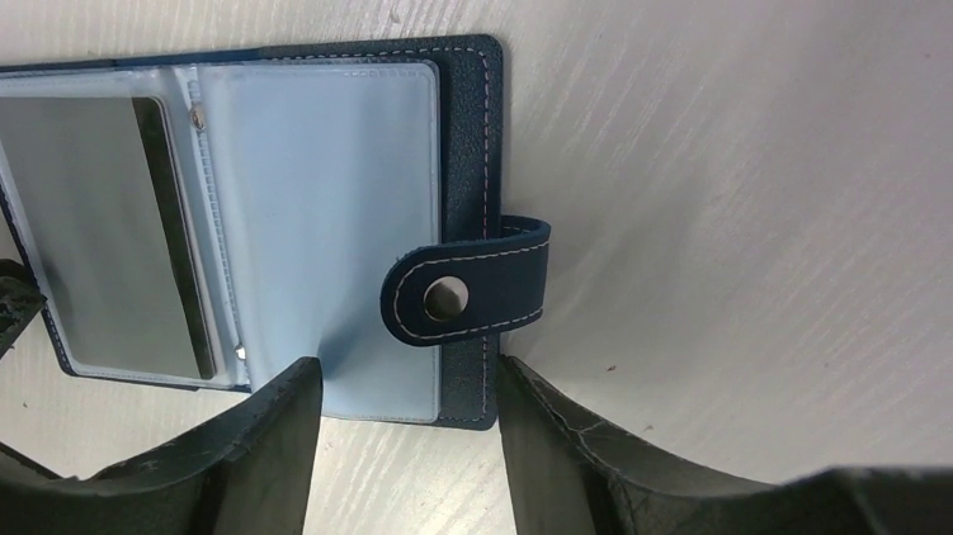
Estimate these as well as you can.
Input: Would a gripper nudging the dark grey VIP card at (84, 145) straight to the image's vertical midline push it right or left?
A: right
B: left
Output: A
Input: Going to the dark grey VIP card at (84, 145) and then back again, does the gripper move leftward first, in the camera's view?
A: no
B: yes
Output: B
